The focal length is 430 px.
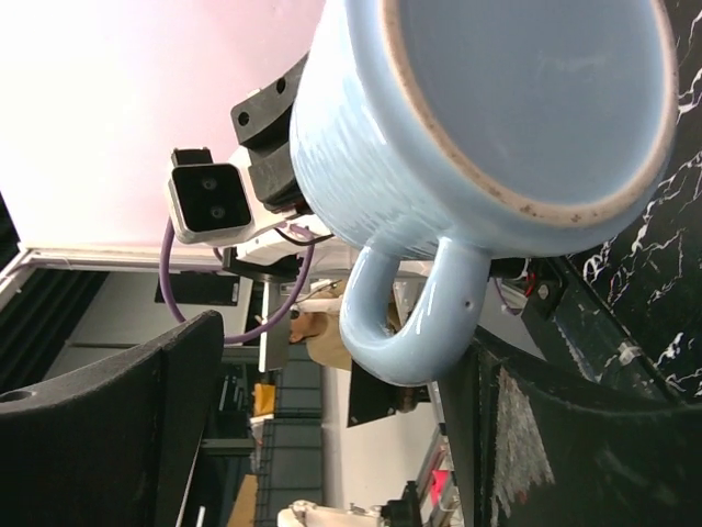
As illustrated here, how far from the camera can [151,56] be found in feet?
2.300

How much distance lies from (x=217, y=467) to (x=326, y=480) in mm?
705

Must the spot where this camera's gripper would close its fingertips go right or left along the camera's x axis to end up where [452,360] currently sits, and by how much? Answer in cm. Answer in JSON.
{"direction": "right", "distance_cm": 3.3}

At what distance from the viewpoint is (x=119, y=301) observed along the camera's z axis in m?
3.430

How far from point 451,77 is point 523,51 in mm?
20

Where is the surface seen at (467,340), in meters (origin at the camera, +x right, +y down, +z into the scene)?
(0.029, 0.018, 0.107)

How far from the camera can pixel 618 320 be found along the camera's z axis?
0.453 m

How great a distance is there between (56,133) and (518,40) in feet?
2.950

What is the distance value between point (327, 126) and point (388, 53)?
29 mm

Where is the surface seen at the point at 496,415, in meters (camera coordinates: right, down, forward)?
(0.031, 0.031, 0.091)

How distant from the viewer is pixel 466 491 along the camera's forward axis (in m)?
0.111

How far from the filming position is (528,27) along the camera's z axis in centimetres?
9.7

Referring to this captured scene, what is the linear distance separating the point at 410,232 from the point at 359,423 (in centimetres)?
165.7

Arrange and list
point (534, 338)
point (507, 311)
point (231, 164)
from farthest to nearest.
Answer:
point (507, 311)
point (534, 338)
point (231, 164)

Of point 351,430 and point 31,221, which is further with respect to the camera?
point 351,430

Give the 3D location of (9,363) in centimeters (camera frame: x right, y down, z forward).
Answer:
(-210.2, 59.1, 261.8)

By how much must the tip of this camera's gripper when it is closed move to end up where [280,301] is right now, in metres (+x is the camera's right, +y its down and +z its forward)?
(-0.185, 0.074, 1.014)

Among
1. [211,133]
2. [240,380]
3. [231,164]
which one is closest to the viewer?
[231,164]

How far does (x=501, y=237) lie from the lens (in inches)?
3.82

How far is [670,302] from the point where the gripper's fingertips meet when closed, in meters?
0.382

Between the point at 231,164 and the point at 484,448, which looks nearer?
the point at 484,448

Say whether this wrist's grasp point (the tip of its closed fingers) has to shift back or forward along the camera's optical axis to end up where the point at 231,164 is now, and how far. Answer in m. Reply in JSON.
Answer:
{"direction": "forward", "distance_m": 0.120}

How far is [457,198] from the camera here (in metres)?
0.093

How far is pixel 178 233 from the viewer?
9.85 inches

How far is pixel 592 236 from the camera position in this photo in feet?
0.329

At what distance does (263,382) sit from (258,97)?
2.644 meters

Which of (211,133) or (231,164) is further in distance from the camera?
(211,133)
